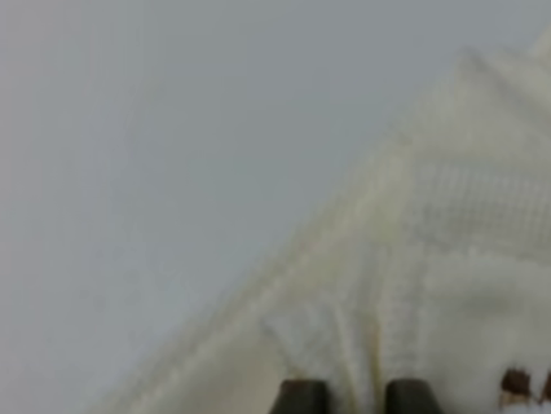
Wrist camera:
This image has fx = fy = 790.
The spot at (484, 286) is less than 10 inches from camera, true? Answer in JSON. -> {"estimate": true}
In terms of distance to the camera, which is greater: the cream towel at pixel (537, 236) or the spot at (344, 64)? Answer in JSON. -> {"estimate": "spot at (344, 64)"}
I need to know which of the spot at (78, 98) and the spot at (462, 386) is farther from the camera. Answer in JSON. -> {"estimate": "spot at (78, 98)"}
